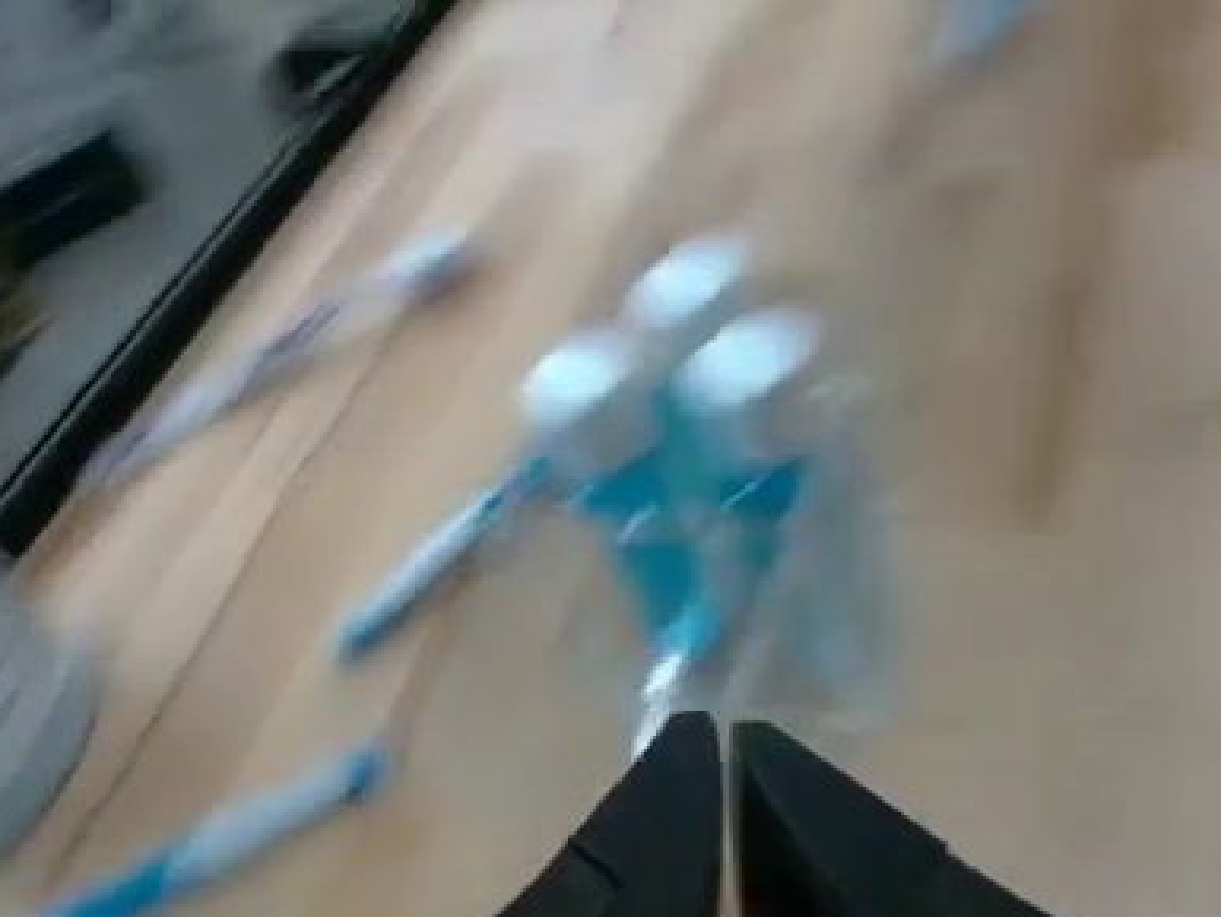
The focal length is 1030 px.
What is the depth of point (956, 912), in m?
0.065
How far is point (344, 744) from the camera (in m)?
0.305
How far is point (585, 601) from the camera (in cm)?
30.6
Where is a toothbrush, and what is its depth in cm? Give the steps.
Location: (432, 268)
Edges: (87, 470), (475, 241)
Span in pixels = sqrt((475 - 87)^2 + (470 - 241)^2) = 451 px
True span ≈ 19.8 cm
Depth = focal length * true span / span in pixels = 1030 * 19.8 / 451 = 45.2 cm
